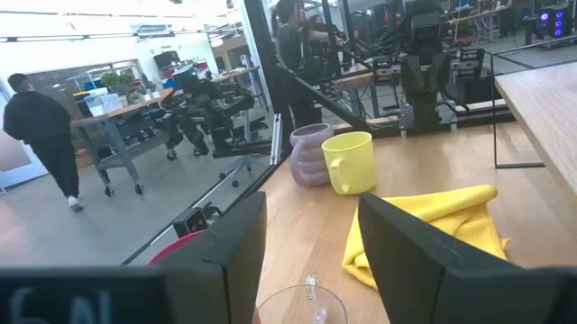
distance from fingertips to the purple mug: 0.446 m
